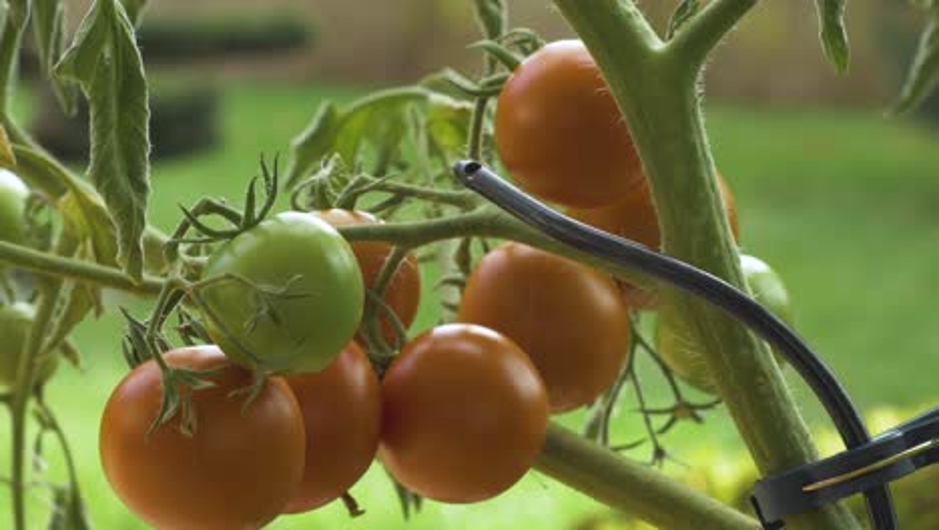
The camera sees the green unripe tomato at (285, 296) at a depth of 28.8 inches.
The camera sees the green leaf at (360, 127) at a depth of 38.0 inches.
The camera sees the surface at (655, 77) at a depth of 29.7 inches.
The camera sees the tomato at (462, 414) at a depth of 32.3 inches.
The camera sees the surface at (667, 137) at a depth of 29.7 inches.
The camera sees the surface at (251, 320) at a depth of 28.6 inches.
